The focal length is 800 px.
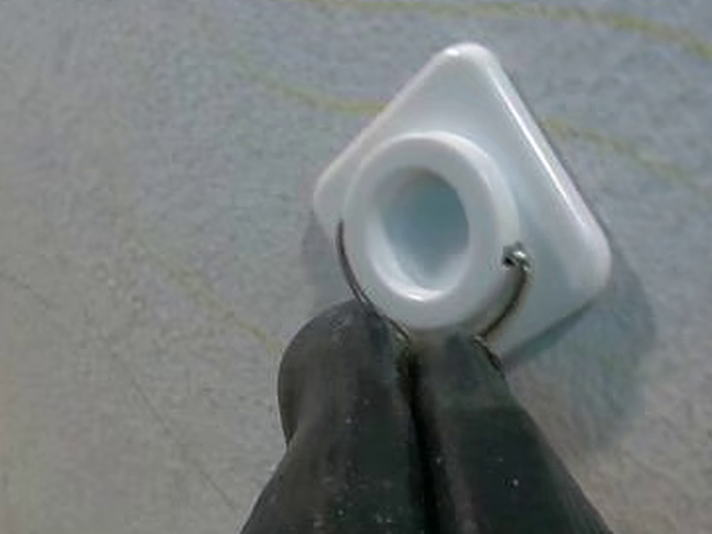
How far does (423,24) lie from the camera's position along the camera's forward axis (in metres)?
0.13

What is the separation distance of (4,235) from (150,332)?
6.8cm

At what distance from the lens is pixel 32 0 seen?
0.20 metres

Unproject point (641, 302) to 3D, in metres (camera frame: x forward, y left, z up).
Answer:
(0.108, -0.039, -0.005)

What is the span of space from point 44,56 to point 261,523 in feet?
0.54

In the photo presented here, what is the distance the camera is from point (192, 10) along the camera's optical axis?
0.16m

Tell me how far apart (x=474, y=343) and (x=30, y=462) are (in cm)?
17.7

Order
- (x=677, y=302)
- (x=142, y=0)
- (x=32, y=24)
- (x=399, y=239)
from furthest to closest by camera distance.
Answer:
(x=32, y=24), (x=142, y=0), (x=399, y=239), (x=677, y=302)

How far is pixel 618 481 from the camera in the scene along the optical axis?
0.11 m

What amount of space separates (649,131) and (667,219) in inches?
0.46

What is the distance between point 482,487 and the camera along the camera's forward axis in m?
0.07

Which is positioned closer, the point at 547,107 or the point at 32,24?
the point at 547,107

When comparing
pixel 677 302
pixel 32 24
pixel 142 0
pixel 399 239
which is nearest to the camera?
pixel 677 302

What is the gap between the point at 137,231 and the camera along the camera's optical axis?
182 millimetres

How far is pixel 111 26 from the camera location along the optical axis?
179mm

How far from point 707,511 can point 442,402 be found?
48mm

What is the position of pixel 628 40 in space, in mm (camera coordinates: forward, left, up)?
(105, -35, 29)

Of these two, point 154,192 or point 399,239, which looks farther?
point 154,192

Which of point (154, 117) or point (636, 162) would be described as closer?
point (636, 162)

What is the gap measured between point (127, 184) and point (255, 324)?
48mm

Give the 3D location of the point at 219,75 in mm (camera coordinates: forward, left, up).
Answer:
(158, 26, 37)

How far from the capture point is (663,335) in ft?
0.35

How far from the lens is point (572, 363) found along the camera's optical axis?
0.379 ft
